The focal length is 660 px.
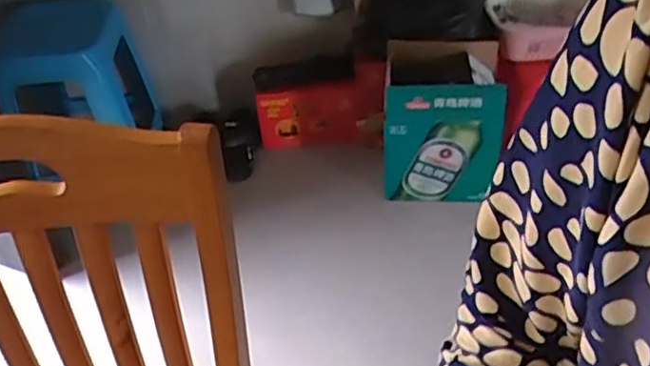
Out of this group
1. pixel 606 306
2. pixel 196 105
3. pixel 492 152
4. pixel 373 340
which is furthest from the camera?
pixel 196 105

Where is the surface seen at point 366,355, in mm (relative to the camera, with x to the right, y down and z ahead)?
(93, 383, 1471)

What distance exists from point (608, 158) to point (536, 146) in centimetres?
5.5

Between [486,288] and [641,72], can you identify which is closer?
[641,72]

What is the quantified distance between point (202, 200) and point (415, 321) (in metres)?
1.009

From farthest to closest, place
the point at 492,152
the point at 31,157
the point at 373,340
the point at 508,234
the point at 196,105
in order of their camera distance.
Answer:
1. the point at 196,105
2. the point at 492,152
3. the point at 373,340
4. the point at 31,157
5. the point at 508,234

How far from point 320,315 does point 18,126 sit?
1.065m

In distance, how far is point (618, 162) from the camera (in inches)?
9.59

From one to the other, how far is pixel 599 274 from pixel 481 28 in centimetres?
151.3

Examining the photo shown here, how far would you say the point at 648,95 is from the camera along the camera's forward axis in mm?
227

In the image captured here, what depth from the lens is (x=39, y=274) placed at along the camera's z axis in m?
0.689

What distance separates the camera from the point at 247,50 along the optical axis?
2.038 meters

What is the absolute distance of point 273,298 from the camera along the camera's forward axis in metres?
1.571

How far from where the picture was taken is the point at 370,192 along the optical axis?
5.799 ft

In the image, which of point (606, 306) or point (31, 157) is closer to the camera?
point (606, 306)

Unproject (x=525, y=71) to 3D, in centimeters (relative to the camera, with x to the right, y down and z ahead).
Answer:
(52.9, -29.2, 174.8)

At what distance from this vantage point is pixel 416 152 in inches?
64.78

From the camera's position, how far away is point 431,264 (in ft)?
5.305

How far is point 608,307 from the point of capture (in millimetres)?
268

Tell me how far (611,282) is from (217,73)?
185.3 cm

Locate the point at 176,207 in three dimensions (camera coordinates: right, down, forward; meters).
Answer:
(-0.138, 0.023, 0.618)

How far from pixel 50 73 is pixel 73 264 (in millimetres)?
923
